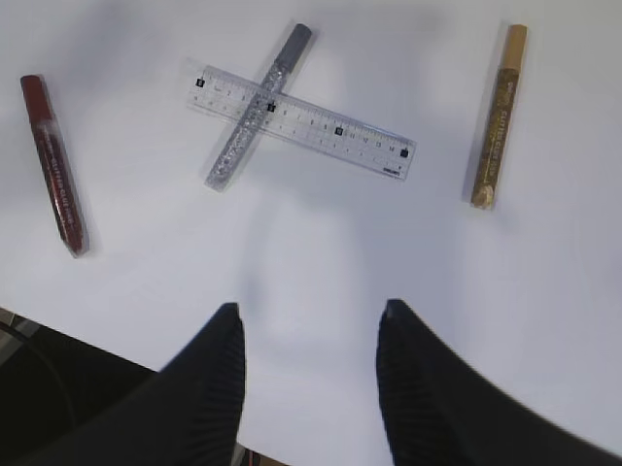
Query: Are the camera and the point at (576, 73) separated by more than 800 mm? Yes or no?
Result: No
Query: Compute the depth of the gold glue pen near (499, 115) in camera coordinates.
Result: Somewhere near 33.4 cm.
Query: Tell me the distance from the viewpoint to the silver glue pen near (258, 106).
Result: About 33.9 cm.
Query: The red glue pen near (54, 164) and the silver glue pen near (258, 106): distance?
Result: 14.5 cm or so.
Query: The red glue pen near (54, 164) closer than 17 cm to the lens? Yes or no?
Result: No
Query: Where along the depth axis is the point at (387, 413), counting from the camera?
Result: It's roughly 10.9 cm from the lens.
